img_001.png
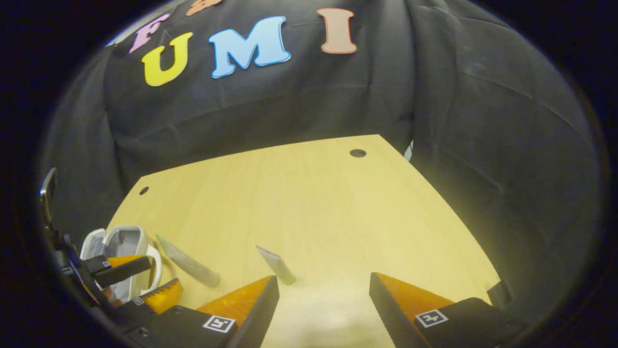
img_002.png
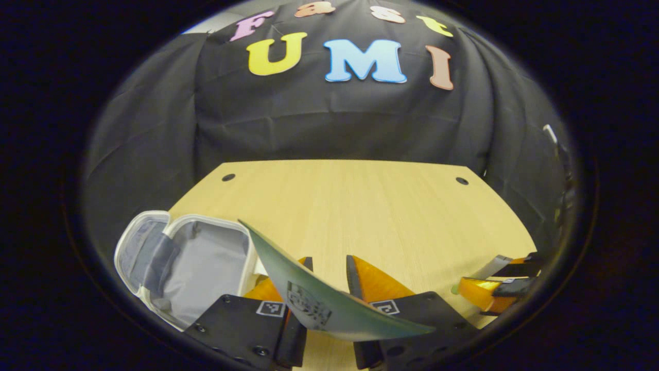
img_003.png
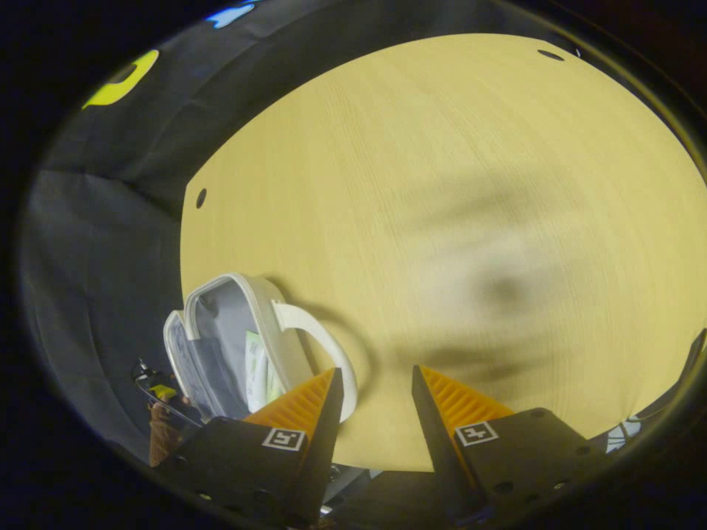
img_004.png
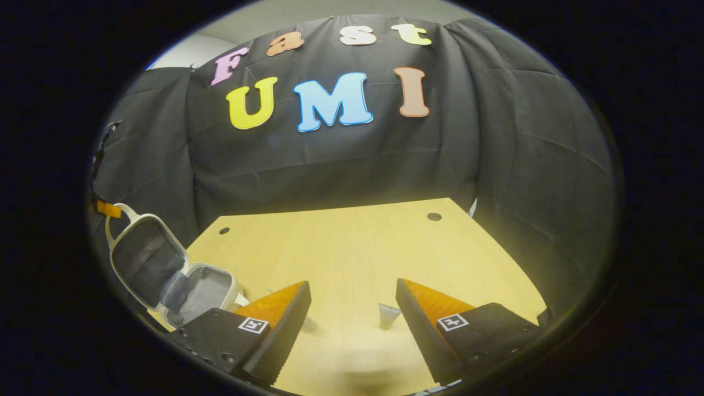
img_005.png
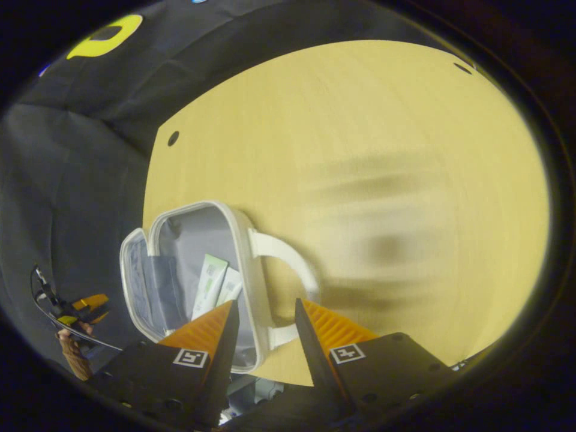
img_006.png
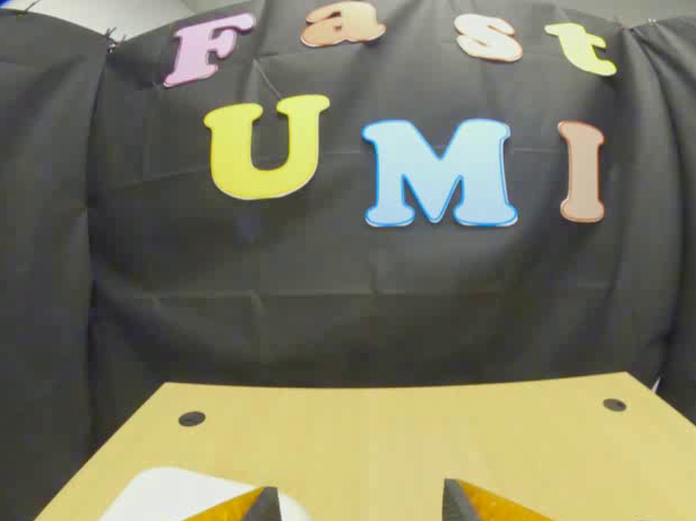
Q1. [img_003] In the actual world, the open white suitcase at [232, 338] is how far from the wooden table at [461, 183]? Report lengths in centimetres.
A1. Approx. 27.9 cm

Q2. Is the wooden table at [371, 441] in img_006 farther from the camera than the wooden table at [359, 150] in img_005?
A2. Yes

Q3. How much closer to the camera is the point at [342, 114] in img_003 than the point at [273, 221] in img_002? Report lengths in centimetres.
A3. 18.2 cm

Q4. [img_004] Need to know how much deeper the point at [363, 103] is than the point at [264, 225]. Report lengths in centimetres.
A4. Approx. 10.0 cm

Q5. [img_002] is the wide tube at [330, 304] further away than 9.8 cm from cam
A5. No

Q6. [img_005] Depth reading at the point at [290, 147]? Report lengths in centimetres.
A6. Approx. 19.4 cm

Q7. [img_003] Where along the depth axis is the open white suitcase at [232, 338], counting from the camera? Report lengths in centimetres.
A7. Approx. 23.0 cm

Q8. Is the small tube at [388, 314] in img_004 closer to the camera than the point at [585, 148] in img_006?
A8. Yes

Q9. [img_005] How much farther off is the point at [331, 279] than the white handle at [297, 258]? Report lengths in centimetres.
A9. Approx. 2.0 cm

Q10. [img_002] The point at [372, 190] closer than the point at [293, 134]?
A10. Yes

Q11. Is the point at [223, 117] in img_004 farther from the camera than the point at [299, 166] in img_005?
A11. Yes

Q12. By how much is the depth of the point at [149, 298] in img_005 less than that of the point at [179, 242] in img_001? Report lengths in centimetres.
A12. 10.9 cm

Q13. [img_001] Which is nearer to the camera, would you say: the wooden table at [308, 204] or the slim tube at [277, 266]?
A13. The slim tube

